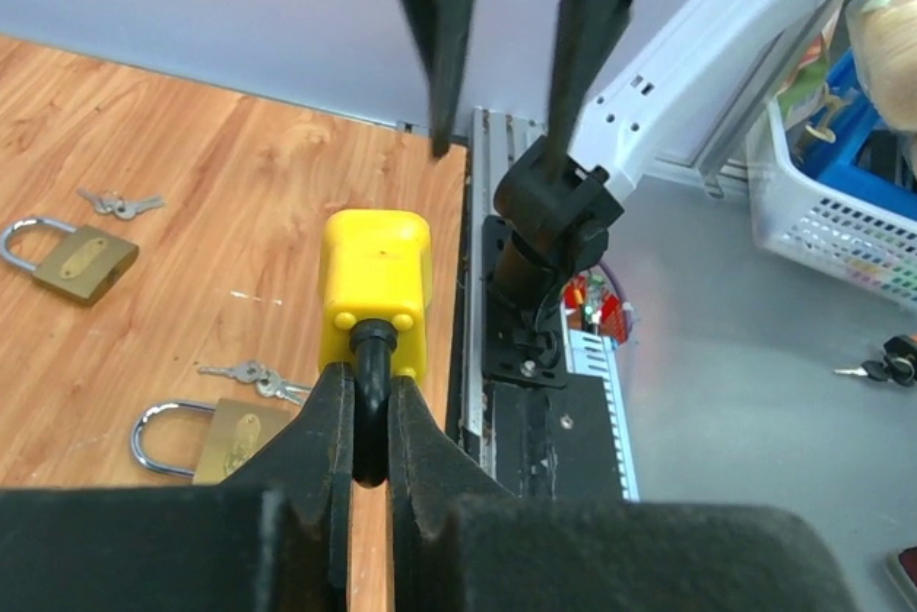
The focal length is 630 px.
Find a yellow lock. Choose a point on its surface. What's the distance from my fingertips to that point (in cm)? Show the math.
Where the fingertips would meet: pixel (371, 383), depth ≈ 14.9 cm
Yellow lock: pixel (378, 240), depth ≈ 15.1 cm
Forward = object depth − fingertip depth = 15.1 − 14.9 = 0.2 cm
Right of the fingertips ≈ 0.2 cm
Down from the fingertips ≈ -3.4 cm
Straight-line distance = √(forward² + right² + down²) = √(0.2² + 0.2² + (-3.4)²) = 3.4 cm
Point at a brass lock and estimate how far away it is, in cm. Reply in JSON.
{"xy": [91, 257], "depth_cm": 49.0}
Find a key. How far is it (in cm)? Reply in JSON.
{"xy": [129, 209], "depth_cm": 55.0}
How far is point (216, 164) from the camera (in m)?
0.617
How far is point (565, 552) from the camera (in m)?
0.033
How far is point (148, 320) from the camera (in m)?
0.480
